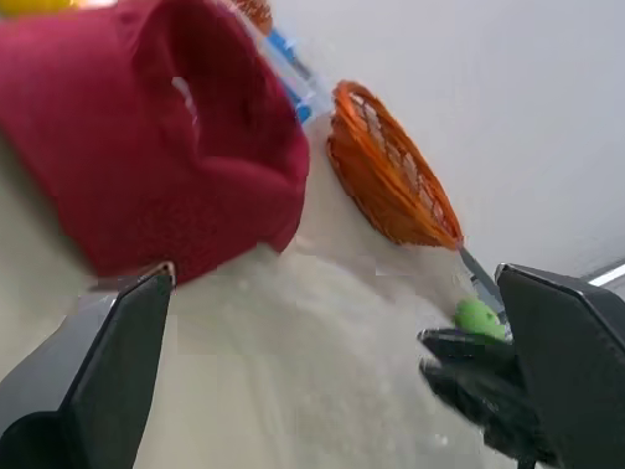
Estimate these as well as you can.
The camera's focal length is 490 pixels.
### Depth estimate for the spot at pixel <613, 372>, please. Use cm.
6.9

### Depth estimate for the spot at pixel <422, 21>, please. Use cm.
69.9

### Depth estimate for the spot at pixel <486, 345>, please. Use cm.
24.7

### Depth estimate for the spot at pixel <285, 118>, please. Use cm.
29.5

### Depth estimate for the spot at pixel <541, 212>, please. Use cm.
87.4

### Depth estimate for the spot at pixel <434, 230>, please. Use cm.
48.3

